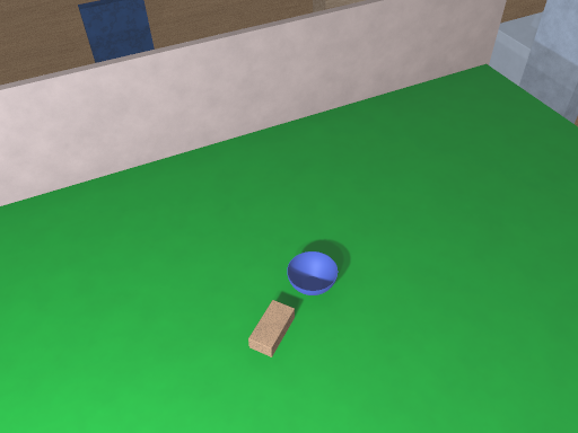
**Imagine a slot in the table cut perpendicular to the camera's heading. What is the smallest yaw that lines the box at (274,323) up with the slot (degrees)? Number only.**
64

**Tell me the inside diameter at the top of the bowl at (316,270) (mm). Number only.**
96

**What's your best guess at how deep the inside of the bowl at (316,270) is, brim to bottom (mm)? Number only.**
44

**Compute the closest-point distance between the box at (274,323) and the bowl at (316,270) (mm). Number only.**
37

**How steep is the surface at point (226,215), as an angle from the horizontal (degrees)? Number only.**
0

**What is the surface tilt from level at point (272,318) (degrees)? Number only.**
0

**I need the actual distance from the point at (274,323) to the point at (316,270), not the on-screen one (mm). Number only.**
161

